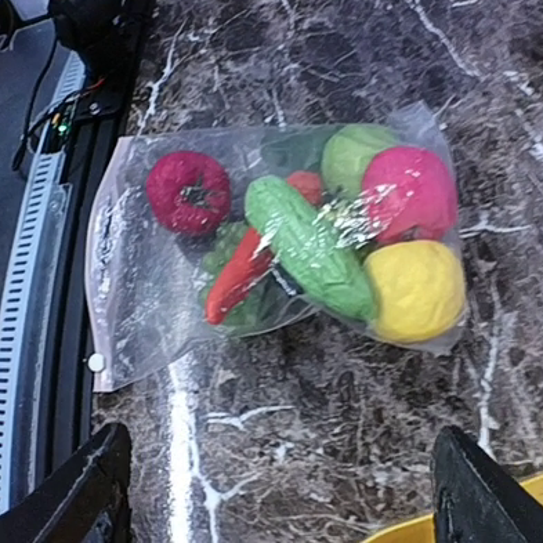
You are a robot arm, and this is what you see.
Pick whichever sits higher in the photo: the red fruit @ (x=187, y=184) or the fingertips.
the red fruit @ (x=187, y=184)
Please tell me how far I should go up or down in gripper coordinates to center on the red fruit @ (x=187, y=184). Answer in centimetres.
down 6.6
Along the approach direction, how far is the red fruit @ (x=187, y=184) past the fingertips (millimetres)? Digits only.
316
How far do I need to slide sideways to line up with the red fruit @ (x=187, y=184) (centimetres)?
left 8.2
